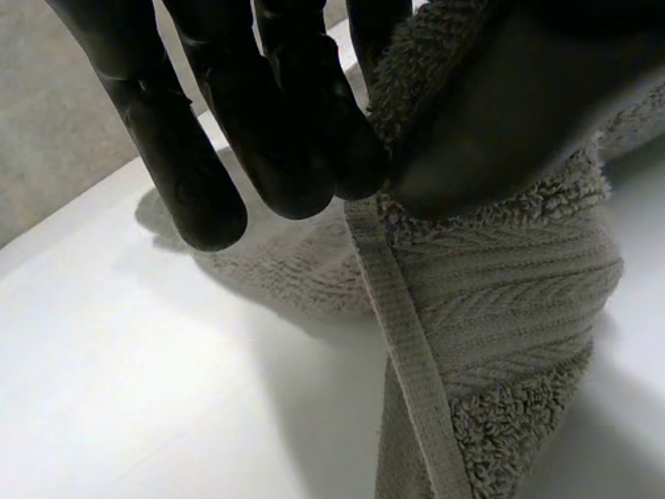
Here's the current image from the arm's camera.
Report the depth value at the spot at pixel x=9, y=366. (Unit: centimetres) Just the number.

36.9

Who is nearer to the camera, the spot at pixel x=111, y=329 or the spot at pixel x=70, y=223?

spot at pixel x=111, y=329

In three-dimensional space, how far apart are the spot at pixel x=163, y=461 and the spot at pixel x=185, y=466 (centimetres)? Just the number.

1.4

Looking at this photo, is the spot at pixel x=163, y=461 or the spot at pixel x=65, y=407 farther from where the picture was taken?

spot at pixel x=65, y=407

